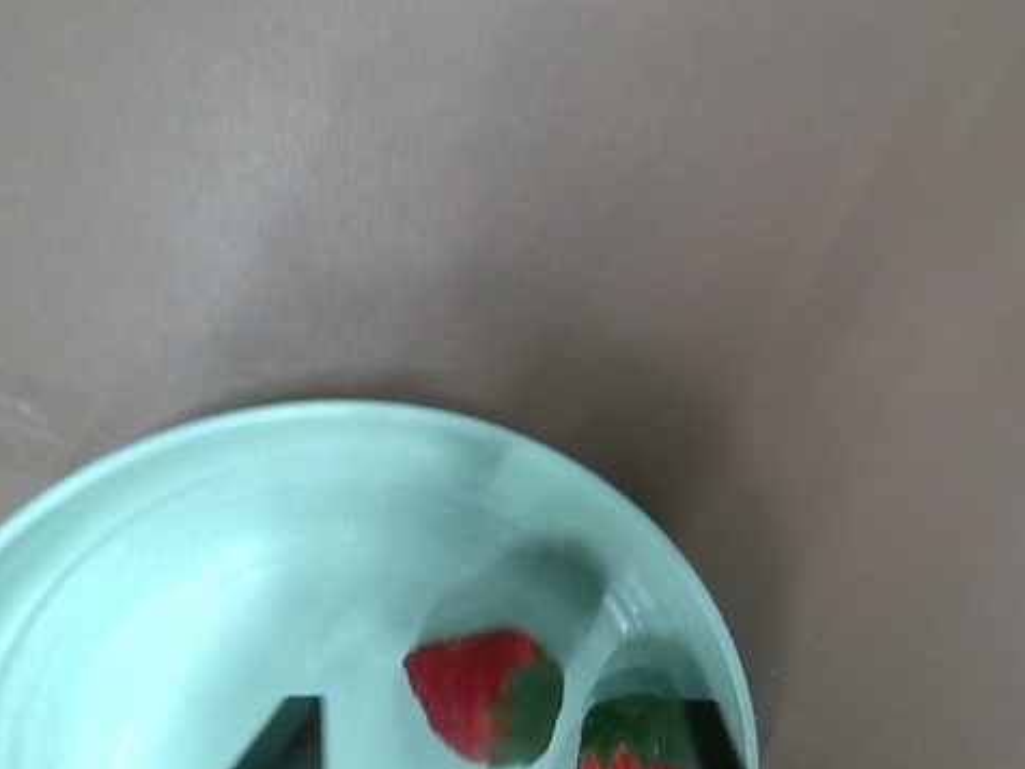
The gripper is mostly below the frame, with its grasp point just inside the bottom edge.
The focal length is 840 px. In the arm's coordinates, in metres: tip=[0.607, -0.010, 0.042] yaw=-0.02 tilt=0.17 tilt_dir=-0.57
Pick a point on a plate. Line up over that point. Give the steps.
Plate: pixel (117, 604)
Going straight down, the gripper lands at: (492, 678)
Offset right in the image ≈ -0.084 m
Offset up in the image ≈ 0.015 m
Image right, in the arm's axes = (cos(yaw), sin(yaw)) = (cos(-0.02), sin(-0.02)) = (1.000, -0.020)
Image up, in the arm's axes = (-sin(yaw), cos(yaw)) = (0.020, 1.000)
Move = offset right * image right + offset up * image up = -0.084 * (1.000, -0.020) + 0.015 * (0.020, 1.000) = (-0.084, 0.017) m
New position = tip + move = (0.607, -0.010) + (-0.084, 0.017) = (0.523, 0.007) m
Distance to move = sqrt((-0.084)^2 + 0.017^2) = 0.086 m
Lined up to begin with (within 0.02 m)? 0.086 >= 0.02, so no
